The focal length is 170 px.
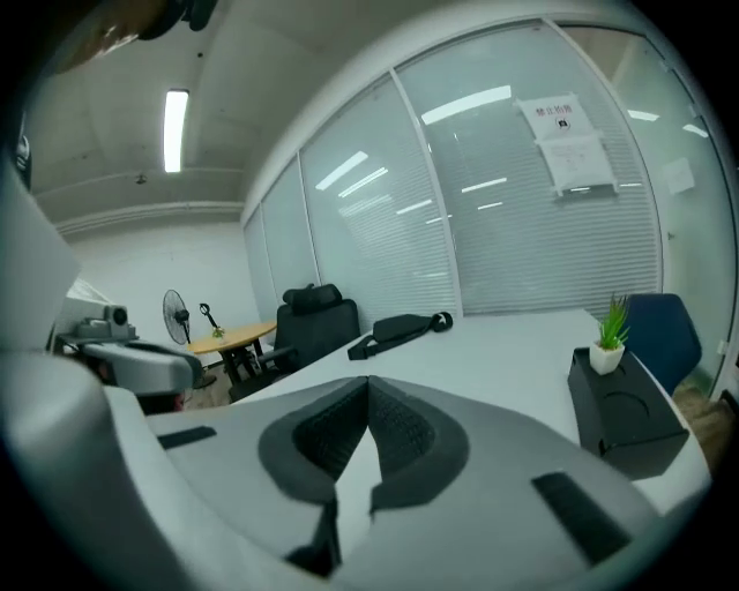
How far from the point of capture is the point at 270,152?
1.626m

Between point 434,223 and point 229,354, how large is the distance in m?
1.975

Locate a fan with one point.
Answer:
[176, 309]

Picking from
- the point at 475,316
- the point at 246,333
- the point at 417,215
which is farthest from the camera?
the point at 246,333

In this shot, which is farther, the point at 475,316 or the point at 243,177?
the point at 243,177

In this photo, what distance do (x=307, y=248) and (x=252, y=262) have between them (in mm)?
1777

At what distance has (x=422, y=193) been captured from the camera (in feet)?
2.627

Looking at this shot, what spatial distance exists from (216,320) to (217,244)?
1.315 meters

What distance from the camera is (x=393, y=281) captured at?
1019mm

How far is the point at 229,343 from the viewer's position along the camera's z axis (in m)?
1.114

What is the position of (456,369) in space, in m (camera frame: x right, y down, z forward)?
(0.235, 0.208, 0.421)

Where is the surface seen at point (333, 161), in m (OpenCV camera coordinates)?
(-0.273, -0.989, 1.107)

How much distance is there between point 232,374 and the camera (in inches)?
51.77

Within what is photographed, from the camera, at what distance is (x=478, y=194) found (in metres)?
0.647

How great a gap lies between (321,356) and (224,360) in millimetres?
1170

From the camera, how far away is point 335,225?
47.85 inches

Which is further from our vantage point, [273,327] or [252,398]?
[273,327]

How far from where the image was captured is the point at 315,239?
1387 mm
